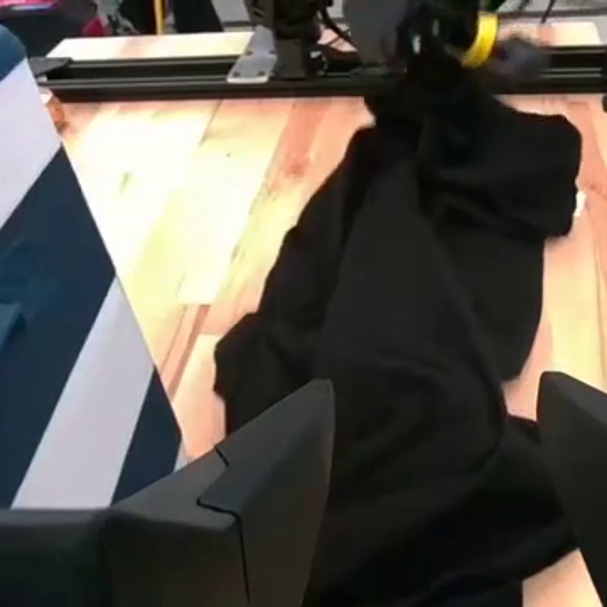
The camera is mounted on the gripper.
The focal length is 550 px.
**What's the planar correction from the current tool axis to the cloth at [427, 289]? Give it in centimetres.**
2.0 centimeters to the right; 6.0 centimeters down

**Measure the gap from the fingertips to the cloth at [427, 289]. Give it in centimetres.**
27.1 centimeters

